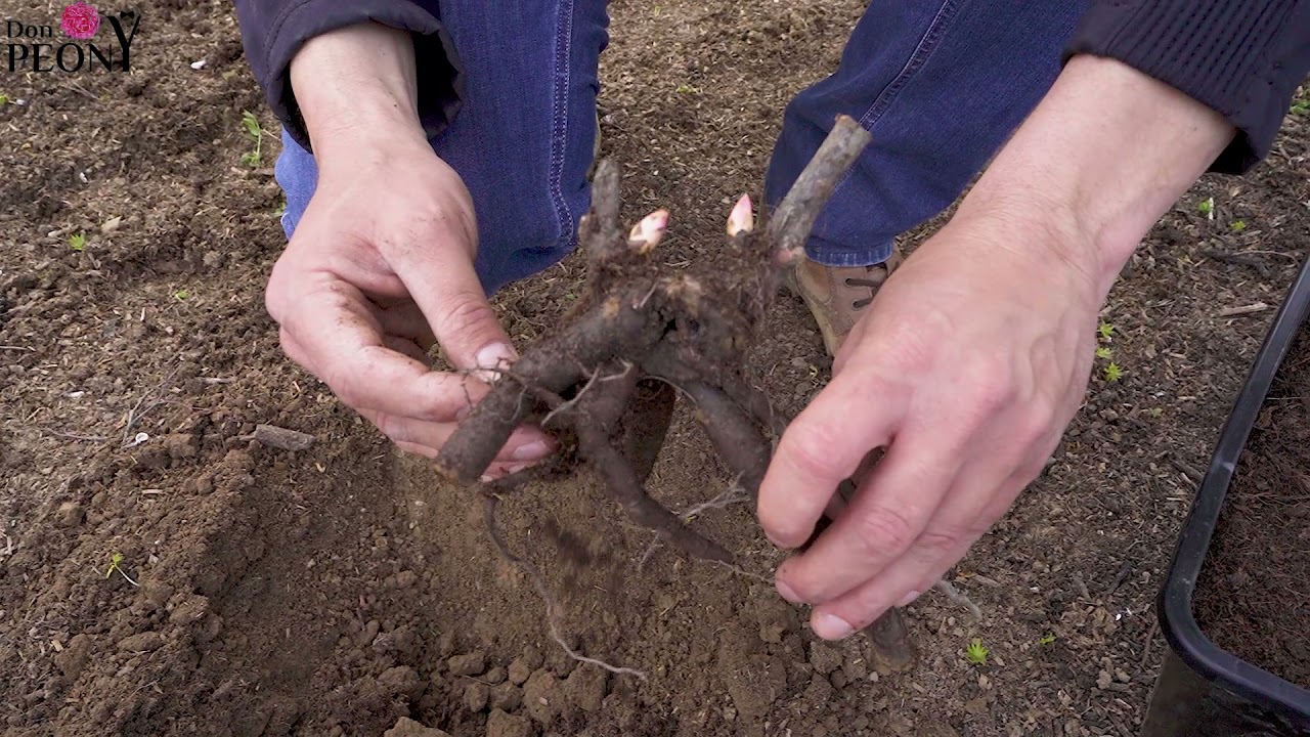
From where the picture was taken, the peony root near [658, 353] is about 39.1 centimetres away.
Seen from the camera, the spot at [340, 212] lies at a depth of 40.7 centimetres.
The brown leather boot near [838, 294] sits 69.7 centimetres from the camera.
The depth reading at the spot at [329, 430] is 61.5 centimetres.
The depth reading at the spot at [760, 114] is 83.4 centimetres.
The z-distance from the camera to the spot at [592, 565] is 57.3 centimetres.
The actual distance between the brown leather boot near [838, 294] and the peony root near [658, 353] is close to 33.3 centimetres.
